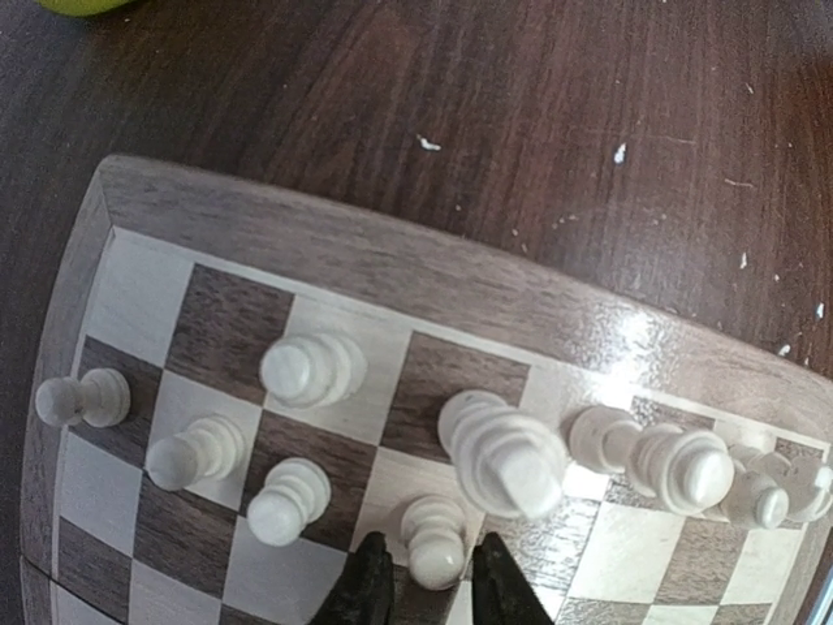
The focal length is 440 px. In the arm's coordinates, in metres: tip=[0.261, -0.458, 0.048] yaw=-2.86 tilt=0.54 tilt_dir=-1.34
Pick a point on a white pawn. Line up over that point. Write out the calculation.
White pawn: at (293, 500)
Where the gripper would land: (433, 553)
Error right in the picture ≈ -0.028 m
Error up in the picture ≈ 0.016 m
Picture right, in the arm's axes = (cos(yaw), sin(yaw)) = (cos(-2.86), sin(-2.86)) = (-0.961, -0.278)
Picture up, in the arm's axes = (-sin(yaw), cos(yaw)) = (0.278, -0.961)
Move = error right · picture right + error up · picture up = -0.028 · (-0.961, -0.278) + 0.016 · (0.278, -0.961) = (0.031, -0.008) m
Target = tip + move = (0.261, -0.458) + (0.031, -0.008) = (0.292, -0.466) m
Distance to move = √(0.031² + (-0.008)²) = 0.032 m
Lined up to begin with (within 0.02 m)? 0.032 ≥ 0.02, so no
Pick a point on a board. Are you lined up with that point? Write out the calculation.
Board: at (184, 311)
Where the gripper would land: (433, 553)
Error right in the picture ≈ -0.066 m
Error up in the picture ≈ 0.057 m
Picture right, in the arm's axes = (cos(yaw), sin(yaw)) = (cos(-2.86), sin(-2.86)) = (-0.961, -0.278)
Picture up, in the arm's axes = (-sin(yaw), cos(yaw)) = (0.278, -0.961)
Move = error right · picture right + error up · picture up = -0.066 · (-0.961, -0.278) + 0.057 · (0.278, -0.961) = (0.079, -0.036) m
Target = tip + move = (0.261, -0.458) + (0.079, -0.036) = (0.340, -0.494) m
Distance to move = √(0.079² + (-0.036)²) = 0.087 m
Lined up (within 0.02 m)? 0.087 ≥ 0.02, so no
